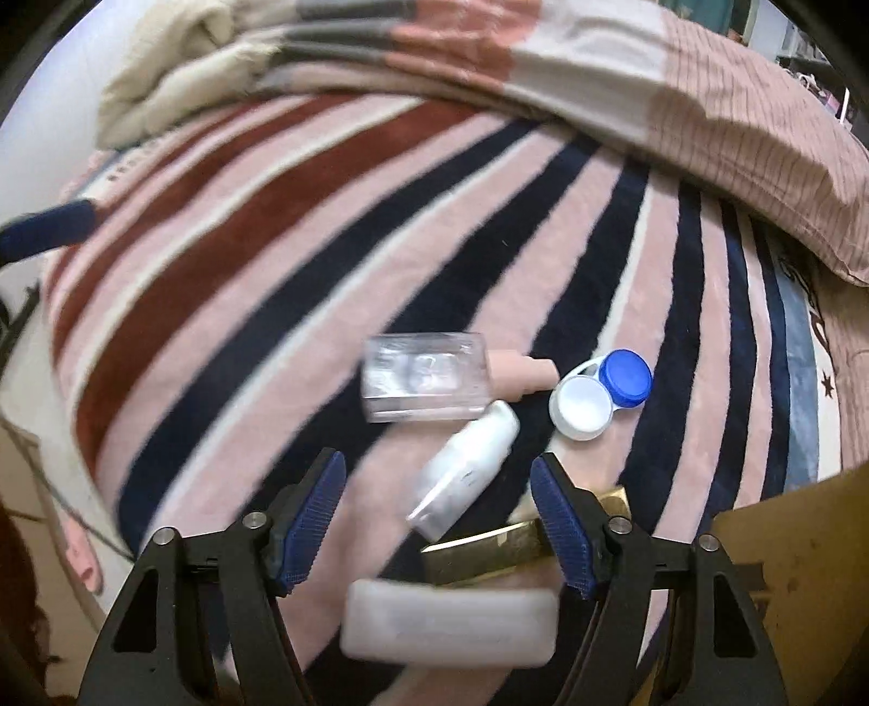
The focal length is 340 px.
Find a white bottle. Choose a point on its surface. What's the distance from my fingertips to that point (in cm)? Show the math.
Where the fingertips would meet: at (435, 462), depth ≈ 12.9 cm
White bottle: at (466, 467), depth ≈ 12.4 cm
Forward = object depth - fingertip depth = 12.4 - 12.9 = -0.5 cm
Right of the fingertips ≈ 1.2 cm
Down from the fingertips ≈ 0.1 cm
Total distance = sqrt(forward^2 + right^2 + down^2) = sqrt((-0.5)^2 + 1.2^2 + 0.1^2) = 1.3 cm
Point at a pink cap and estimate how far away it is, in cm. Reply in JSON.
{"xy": [520, 374], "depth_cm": 14.6}
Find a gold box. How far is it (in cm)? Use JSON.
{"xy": [483, 549], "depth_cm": 11.5}
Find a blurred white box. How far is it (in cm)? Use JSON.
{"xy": [450, 619], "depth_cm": 10.2}
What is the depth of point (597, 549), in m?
0.066
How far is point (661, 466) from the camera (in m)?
0.141
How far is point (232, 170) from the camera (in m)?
0.238
